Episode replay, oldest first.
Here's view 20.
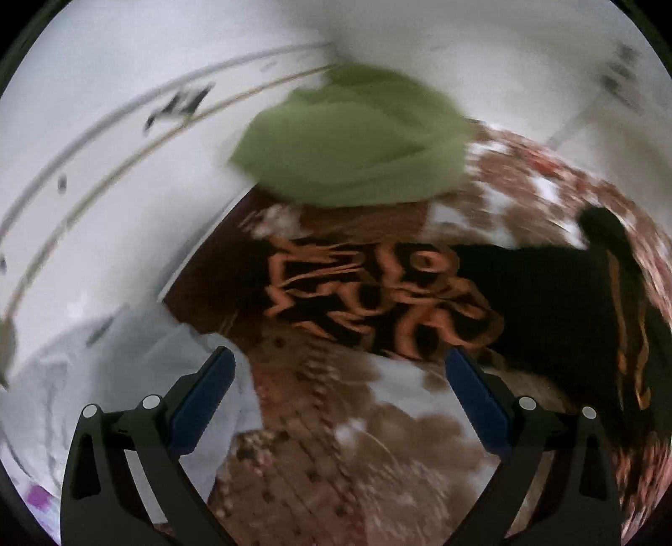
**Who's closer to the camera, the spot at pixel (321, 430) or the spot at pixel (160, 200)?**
The spot at pixel (321, 430).

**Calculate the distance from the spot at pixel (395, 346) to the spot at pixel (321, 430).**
4.9 inches.

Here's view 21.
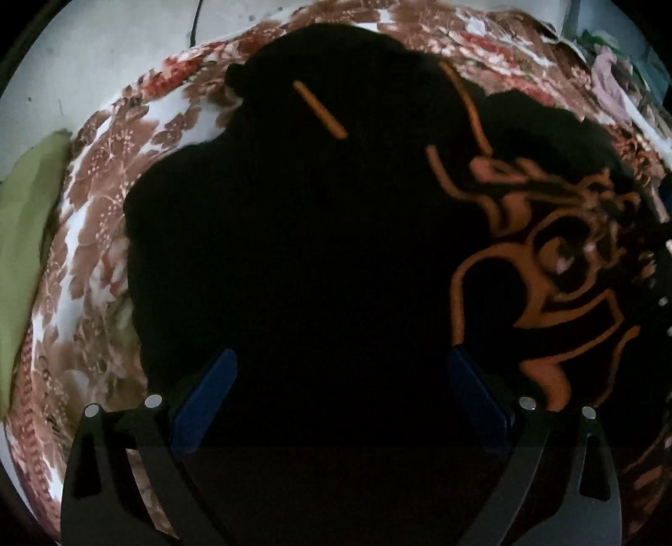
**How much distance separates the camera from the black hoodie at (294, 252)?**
5.3 inches.

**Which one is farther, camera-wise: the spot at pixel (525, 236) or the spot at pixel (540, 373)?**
The spot at pixel (525, 236).

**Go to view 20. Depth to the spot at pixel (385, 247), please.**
14.3 inches.

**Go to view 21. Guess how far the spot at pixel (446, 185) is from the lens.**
5.7 inches.

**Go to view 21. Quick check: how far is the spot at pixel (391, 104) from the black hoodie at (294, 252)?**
6.3 inches.

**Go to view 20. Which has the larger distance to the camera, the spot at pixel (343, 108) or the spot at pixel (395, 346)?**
The spot at pixel (343, 108).

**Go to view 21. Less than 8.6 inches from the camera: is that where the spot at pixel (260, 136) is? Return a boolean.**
True

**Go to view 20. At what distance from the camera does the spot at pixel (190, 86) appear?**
11.9 inches.

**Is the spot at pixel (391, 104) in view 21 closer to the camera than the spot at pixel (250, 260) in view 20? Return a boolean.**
True

